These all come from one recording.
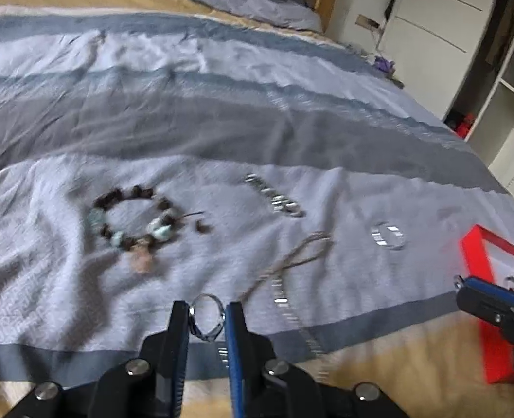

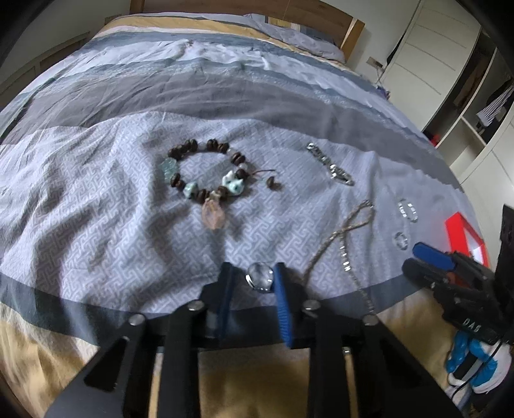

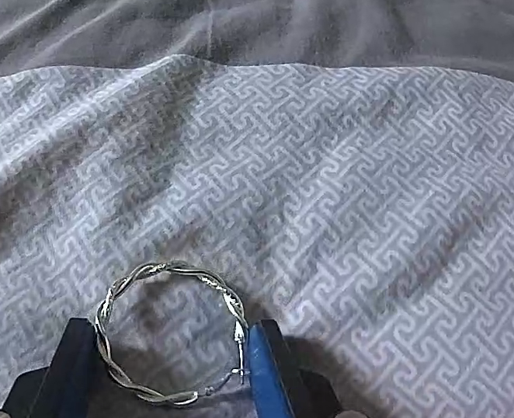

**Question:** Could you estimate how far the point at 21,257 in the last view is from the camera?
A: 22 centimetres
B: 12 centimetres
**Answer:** B

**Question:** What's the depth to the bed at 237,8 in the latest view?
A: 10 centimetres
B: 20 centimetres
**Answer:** B

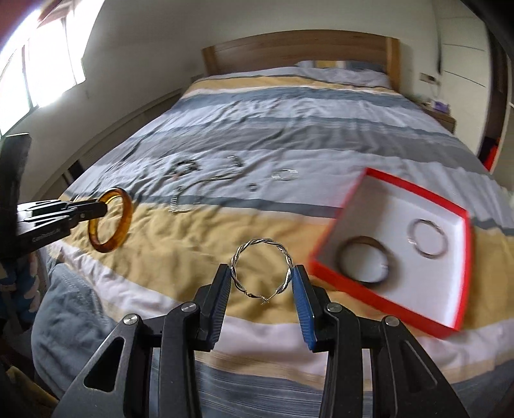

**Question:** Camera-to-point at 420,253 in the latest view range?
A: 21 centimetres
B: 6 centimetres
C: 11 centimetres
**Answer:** A

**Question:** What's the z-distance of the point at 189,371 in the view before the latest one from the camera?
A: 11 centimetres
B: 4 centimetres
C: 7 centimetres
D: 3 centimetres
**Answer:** A

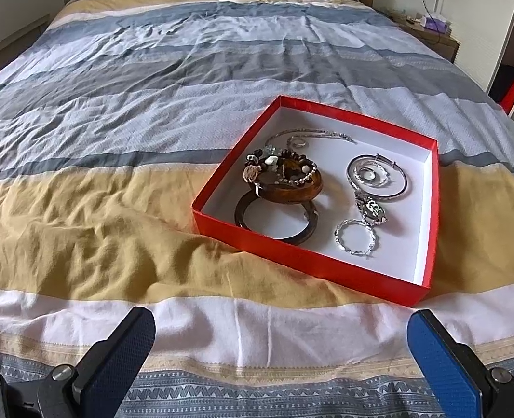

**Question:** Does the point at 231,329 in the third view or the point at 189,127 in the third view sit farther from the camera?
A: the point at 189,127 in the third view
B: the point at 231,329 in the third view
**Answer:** A

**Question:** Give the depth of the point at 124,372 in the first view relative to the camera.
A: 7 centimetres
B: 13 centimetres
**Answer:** A

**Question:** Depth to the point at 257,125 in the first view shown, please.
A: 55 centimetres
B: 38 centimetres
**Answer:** B

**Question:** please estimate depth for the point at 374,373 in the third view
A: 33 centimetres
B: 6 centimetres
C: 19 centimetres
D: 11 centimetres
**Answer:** D

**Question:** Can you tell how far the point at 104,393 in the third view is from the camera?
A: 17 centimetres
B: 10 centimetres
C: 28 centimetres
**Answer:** B

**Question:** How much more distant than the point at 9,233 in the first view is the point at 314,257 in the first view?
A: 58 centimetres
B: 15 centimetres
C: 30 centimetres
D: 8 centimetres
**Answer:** D

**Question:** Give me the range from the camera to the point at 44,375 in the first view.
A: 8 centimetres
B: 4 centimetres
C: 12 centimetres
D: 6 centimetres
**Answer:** C

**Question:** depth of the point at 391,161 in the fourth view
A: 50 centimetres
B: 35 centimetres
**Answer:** B

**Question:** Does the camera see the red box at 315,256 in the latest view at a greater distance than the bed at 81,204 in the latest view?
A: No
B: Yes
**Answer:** A

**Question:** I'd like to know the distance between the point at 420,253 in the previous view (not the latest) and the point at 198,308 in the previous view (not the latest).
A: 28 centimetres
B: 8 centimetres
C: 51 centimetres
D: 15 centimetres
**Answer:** A

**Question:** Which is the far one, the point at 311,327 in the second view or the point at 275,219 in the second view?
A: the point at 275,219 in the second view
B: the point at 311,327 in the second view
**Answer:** A

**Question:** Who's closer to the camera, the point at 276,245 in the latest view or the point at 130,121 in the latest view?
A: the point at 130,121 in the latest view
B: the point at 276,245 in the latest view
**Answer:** B

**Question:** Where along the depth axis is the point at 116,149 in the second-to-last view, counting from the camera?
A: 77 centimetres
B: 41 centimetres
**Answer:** A

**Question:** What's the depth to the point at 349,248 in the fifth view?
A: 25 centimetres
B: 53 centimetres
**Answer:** A

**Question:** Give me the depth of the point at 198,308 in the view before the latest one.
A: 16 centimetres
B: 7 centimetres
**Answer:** B

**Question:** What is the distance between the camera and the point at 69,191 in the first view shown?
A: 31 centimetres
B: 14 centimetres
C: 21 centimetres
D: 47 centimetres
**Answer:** C

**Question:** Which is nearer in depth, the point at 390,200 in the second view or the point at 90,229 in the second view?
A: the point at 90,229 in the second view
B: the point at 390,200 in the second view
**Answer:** A

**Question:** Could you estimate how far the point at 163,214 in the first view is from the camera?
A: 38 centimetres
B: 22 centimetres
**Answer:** B

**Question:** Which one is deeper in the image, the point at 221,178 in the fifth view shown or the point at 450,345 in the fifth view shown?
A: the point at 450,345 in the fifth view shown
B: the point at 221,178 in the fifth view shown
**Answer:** B

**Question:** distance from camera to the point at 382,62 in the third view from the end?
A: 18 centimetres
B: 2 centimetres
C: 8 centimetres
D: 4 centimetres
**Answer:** A

